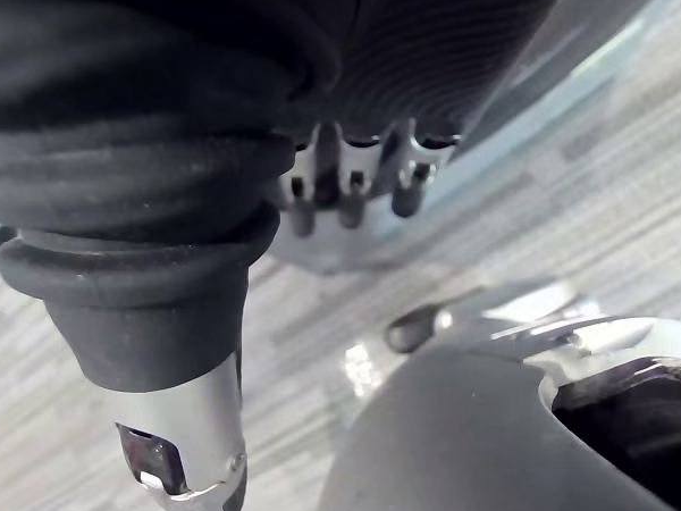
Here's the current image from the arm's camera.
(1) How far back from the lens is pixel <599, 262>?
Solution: 51.2 cm
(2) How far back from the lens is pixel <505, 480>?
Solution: 12.8 cm
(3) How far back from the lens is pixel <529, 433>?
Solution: 14.9 cm
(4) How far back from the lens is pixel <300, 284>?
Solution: 64.1 cm
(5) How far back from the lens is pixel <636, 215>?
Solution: 50.5 cm
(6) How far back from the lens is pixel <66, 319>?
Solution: 5.5 cm
